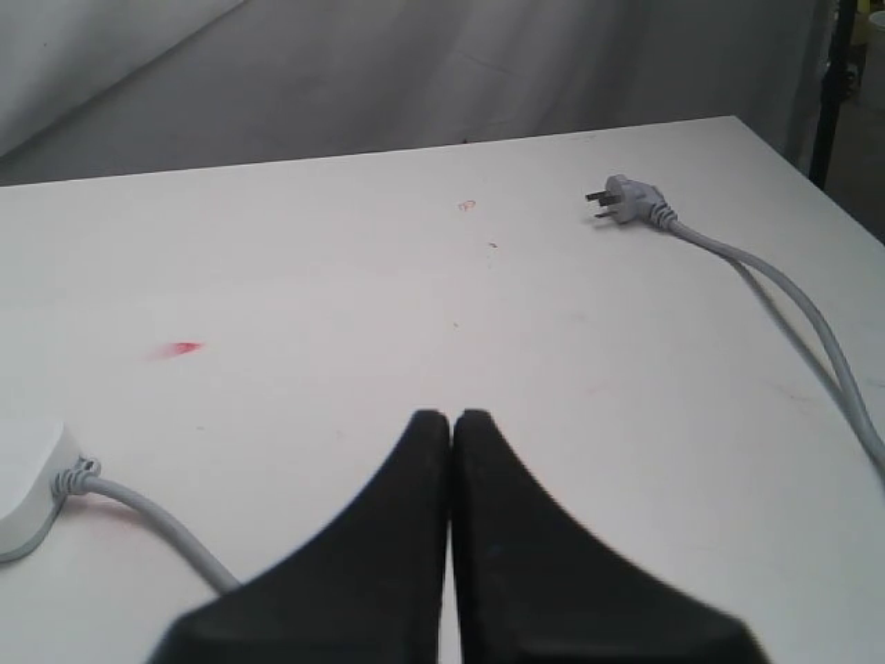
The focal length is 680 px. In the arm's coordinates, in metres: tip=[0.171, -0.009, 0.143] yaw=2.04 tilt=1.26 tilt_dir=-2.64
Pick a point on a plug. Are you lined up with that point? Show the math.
Plug: pixel (628, 199)
Spot straight below the gripper: below the picture
Gap right in the picture ≈ 0.126 m
Gap up in the picture ≈ 0.369 m
Picture right, in the arm's axes = (cos(yaw), sin(yaw)) = (cos(2.04), sin(2.04)) = (-0.452, 0.892)
Picture up, in the arm's axes = (-sin(yaw), cos(yaw)) = (-0.892, -0.452)
Move = gap right * picture right + gap up * picture up = 0.126 * (-0.452, 0.892) + 0.369 * (-0.892, -0.452) = (-0.386, -0.054) m
Target = tip + move = (0.171, -0.009) + (-0.386, -0.054) = (-0.215, -0.063) m
Distance to move = sqrt((-0.386)^2 + (-0.054)^2) = 0.390 m
Lined up (within 0.02 m)? 0.390 >= 0.02, so no
